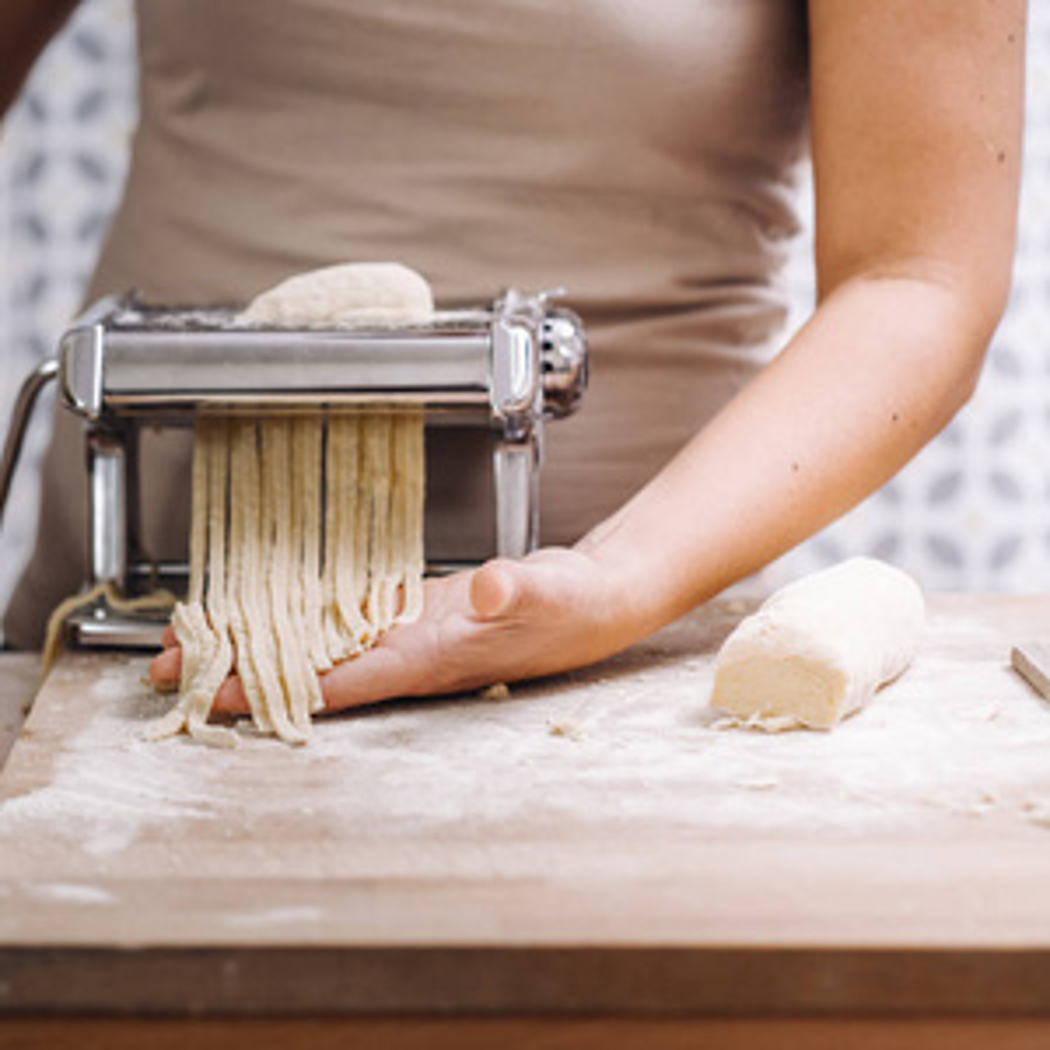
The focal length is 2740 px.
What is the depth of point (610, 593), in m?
1.073
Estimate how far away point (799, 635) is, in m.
1.045
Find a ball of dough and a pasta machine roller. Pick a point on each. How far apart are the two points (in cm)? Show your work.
Ball of dough: at (820, 645), depth ≈ 103.4 cm
Pasta machine roller: at (281, 376), depth ≈ 110.0 cm
Offset across the image ≈ 22.9 cm
Depth offset = 110.0 − 103.4 = 6.6 cm
Total distance = √(offset across the image² + depth offset²) = √(22.9² + 6.6²) = 23.8 cm
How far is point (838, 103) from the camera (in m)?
1.173
